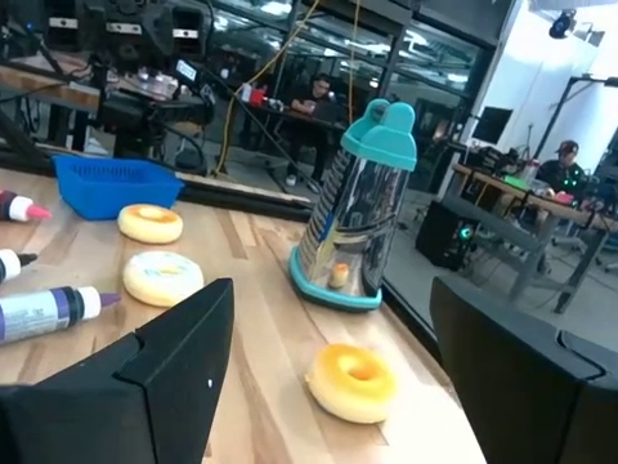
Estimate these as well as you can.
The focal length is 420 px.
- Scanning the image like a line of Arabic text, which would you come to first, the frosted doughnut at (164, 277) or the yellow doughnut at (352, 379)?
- The yellow doughnut.
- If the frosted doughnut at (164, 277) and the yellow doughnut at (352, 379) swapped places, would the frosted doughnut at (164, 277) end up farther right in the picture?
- Yes.
